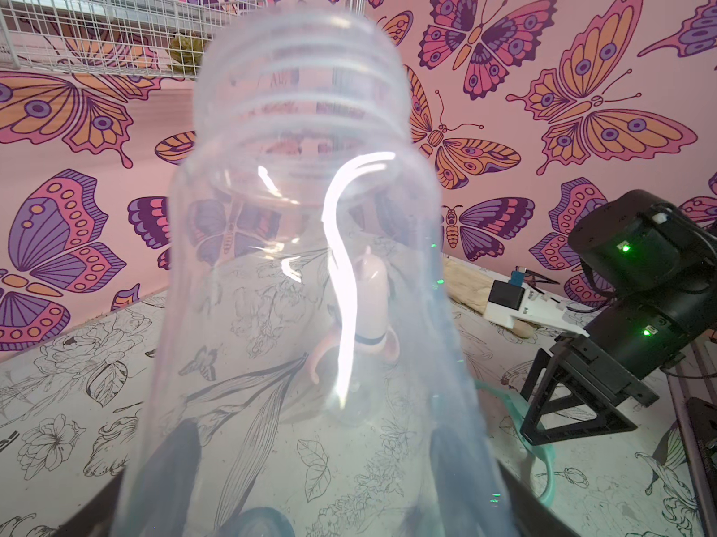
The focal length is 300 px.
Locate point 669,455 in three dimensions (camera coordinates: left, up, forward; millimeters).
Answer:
(-344, -197, 397)

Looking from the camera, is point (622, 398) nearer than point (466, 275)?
Yes

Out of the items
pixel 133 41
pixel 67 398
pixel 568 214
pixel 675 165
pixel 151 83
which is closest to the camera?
pixel 67 398

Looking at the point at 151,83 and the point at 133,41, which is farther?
the point at 151,83

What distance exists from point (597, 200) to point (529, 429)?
48.9 cm

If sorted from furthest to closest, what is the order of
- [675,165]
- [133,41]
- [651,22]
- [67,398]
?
[675,165], [651,22], [133,41], [67,398]

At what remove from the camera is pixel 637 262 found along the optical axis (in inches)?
10.58

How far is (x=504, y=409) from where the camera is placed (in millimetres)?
413

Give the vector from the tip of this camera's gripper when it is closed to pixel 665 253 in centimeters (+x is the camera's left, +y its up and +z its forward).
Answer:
(-24.1, 6.0, 16.8)

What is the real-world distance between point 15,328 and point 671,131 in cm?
102.2

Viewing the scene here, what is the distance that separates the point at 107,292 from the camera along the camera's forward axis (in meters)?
0.450

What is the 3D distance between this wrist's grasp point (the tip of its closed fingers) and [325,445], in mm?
121

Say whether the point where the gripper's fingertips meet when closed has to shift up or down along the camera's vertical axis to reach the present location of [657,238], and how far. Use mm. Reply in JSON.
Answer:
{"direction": "up", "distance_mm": 70}

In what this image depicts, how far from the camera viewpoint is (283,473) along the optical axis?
18.5 centimetres

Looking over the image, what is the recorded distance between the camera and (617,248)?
0.270 metres

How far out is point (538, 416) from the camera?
1.029ft

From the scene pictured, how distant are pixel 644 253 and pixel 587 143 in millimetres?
433

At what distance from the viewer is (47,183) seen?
0.346 m

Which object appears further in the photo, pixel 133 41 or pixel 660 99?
pixel 660 99

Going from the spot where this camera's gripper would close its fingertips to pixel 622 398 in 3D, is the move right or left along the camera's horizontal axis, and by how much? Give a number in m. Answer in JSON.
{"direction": "right", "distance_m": 0.225}

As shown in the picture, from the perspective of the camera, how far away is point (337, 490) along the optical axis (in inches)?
2.57

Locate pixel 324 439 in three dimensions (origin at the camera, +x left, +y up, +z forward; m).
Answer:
(0.024, -0.106, 0.202)

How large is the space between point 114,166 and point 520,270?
0.805 metres

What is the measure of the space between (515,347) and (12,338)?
743mm

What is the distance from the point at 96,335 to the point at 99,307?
0.075 m

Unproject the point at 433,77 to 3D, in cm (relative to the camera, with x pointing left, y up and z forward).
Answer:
(-15.9, 39.7, 68.9)

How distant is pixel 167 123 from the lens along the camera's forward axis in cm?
45.5
